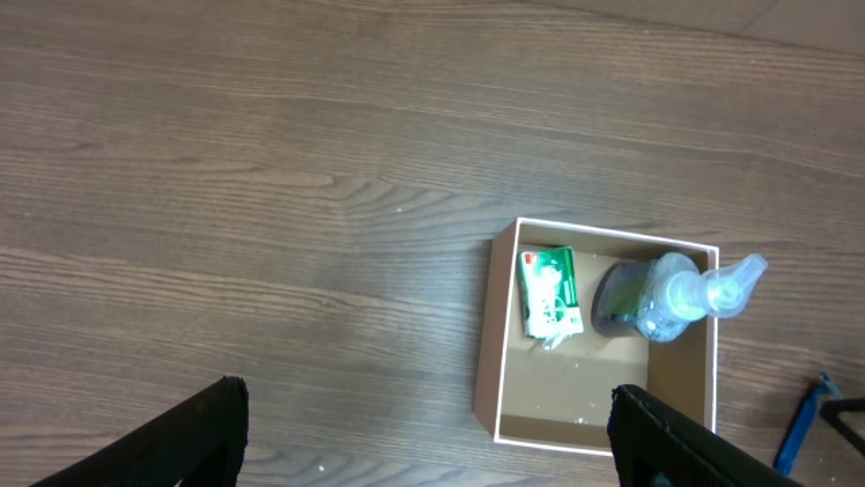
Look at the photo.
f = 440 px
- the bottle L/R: Right.
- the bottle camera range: 36.9 centimeters.
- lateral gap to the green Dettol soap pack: 11.4 centimeters to the right.
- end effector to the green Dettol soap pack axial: 31.2 centimeters.
